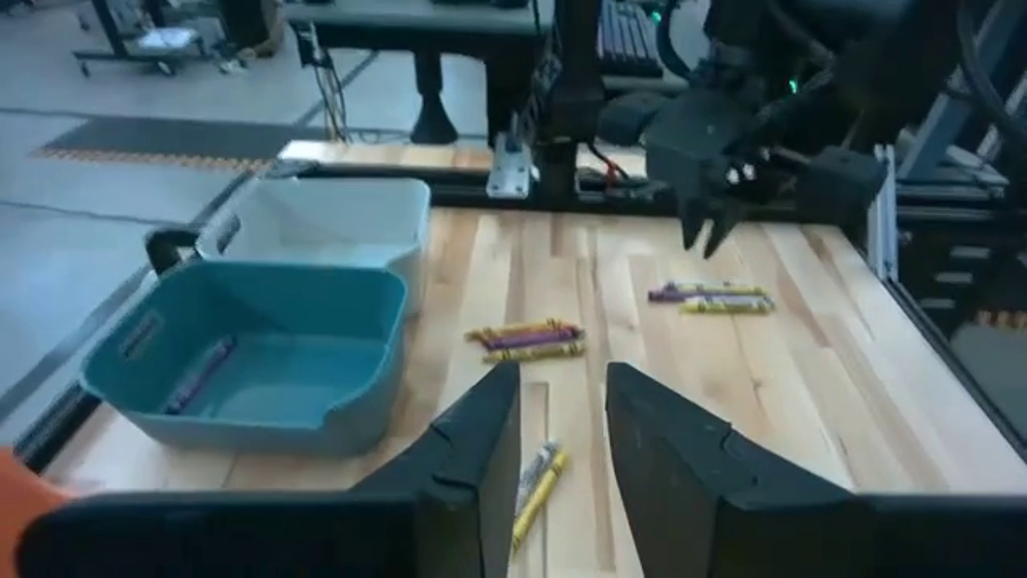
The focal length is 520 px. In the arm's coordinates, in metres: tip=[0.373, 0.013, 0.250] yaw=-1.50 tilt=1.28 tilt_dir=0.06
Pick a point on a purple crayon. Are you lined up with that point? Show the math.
Purple crayon: at (204, 376)
Going straight down, the gripper lands: below the picture
Error right in the picture ≈ -0.267 m
Error up in the picture ≈ 0.229 m
Picture right, in the arm's axes = (cos(yaw), sin(yaw)) = (cos(-1.50), sin(-1.50)) = (0.071, -0.997)
Picture up, in the arm's axes = (-sin(yaw), cos(yaw)) = (0.997, 0.071)
Move = error right * picture right + error up * picture up = -0.267 * (0.071, -0.997) + 0.229 * (0.997, 0.071) = (0.209, 0.282) m
New position = tip + move = (0.373, 0.013) + (0.209, 0.282) = (0.582, 0.295) m
Length of the move = sqrt(0.209^2 + 0.282^2) = 0.351 m
Lined up (within 0.02 m)? 0.351 >= 0.02, so no
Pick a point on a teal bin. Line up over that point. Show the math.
Teal bin: at (345, 328)
Going straight down, the gripper lands: below the picture
Error right in the picture ≈ -0.159 m
Error up in the picture ≈ 0.277 m
Picture right, in the arm's axes = (cos(yaw), sin(yaw)) = (cos(-1.50), sin(-1.50)) = (0.071, -0.997)
Picture up, in the arm's axes = (-sin(yaw), cos(yaw)) = (0.997, 0.071)
Move = error right * picture right + error up * picture up = -0.159 * (0.071, -0.997) + 0.277 * (0.997, 0.071) = (0.265, 0.178) m
New position = tip + move = (0.373, 0.013) + (0.265, 0.178) = (0.638, 0.191) m
Length of the move = sqrt(0.265^2 + 0.178^2) = 0.319 m
Lined up before the move (within 0.02 m)? 0.319 >= 0.02, so no
